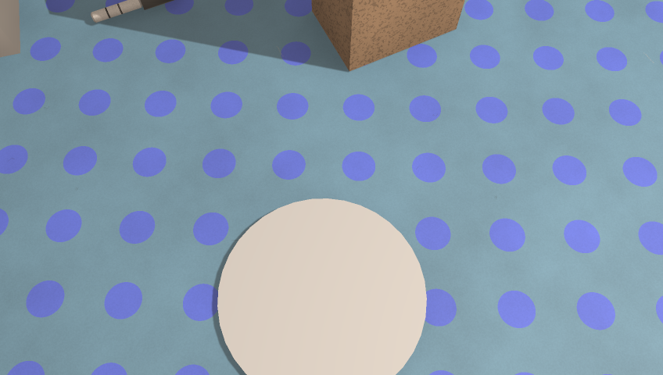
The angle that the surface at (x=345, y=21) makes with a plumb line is 0 deg.
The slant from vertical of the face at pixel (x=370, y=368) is 90 deg.
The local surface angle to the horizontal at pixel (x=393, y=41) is 90 deg.
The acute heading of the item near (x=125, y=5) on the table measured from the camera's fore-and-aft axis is 65 deg.
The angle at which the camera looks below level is 65 deg.
